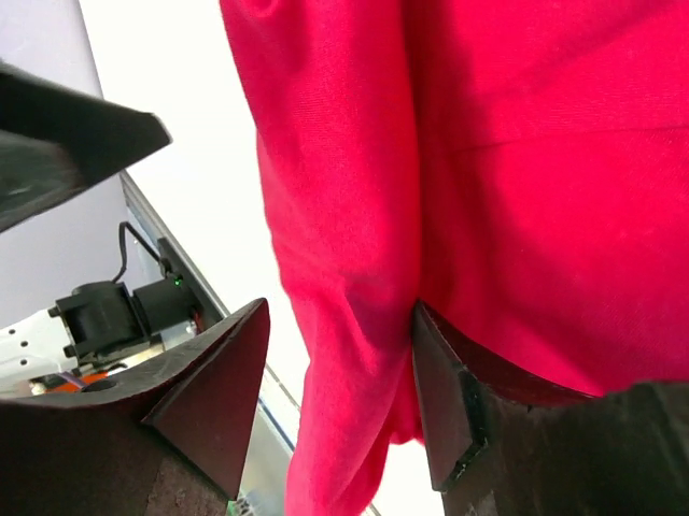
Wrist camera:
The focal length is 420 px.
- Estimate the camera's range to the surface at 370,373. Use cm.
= 15.1
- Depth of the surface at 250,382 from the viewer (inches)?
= 4.8
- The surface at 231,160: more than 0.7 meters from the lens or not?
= No.
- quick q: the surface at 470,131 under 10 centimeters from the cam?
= No.
